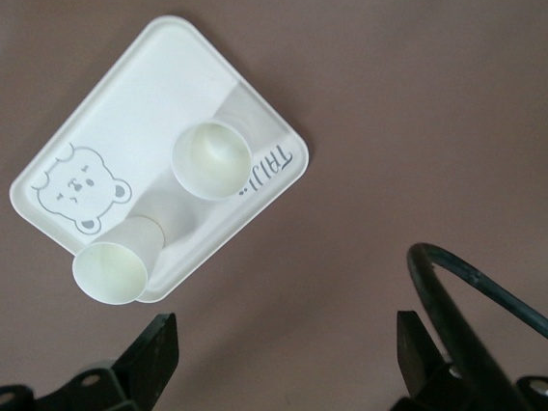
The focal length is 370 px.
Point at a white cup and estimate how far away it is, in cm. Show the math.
Location: (112, 268)
Opposite edges: (104, 235), (142, 291)
Size in the image = √((142 − 104)² + (291 − 235)²) = 68 px
Actual size ≈ 7.3 cm
Distance = focal length × actual size / size in the image = 370 × 7.3 / 68 = 39.7 cm
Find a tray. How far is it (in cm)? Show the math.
Location: (101, 172)
Opposite edges: (85, 99), (227, 240)
Size in the image = √((227 − 85)² + (240 − 99)²) = 200 px
Actual size ≈ 22.2 cm
Distance = focal length × actual size / size in the image = 370 × 22.2 / 200 = 41.1 cm
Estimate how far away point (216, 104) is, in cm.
40.6
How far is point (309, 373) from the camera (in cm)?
54.8
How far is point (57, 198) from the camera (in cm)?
44.5
